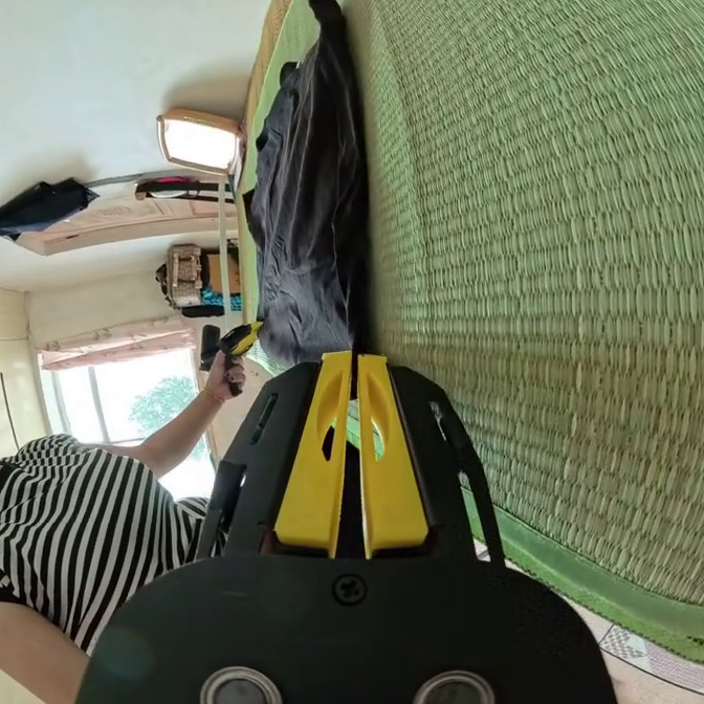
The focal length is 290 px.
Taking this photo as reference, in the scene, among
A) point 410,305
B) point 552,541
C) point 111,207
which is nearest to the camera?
point 552,541

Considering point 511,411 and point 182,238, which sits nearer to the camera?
point 511,411

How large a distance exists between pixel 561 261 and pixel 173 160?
5.861 feet

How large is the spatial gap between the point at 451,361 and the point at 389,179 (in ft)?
0.440

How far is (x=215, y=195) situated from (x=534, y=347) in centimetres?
206.0

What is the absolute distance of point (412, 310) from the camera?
0.601 ft

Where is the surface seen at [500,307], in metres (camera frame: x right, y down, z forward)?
(0.067, -0.020, 0.122)

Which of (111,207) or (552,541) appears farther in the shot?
(111,207)

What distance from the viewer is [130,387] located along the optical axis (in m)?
3.268

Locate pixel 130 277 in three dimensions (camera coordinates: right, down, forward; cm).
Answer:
(-280.1, -98.5, 302.0)

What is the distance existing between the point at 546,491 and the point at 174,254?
325.4 cm

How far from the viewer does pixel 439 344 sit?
0.163m

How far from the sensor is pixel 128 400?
327.0 cm

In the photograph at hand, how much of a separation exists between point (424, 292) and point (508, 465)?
105 millimetres

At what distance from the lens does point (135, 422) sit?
3.328 m

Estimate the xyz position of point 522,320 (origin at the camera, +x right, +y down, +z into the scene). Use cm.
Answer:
(7.2, -1.4, 11.2)

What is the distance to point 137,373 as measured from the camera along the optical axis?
3.286m

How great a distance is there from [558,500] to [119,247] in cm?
341.5

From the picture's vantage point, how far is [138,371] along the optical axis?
3290 millimetres

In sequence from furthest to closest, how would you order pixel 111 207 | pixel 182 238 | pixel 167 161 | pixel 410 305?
pixel 182 238
pixel 111 207
pixel 167 161
pixel 410 305

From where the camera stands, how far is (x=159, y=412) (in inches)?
135.86

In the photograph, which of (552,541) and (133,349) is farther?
(133,349)

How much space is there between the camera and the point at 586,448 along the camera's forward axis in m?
0.085
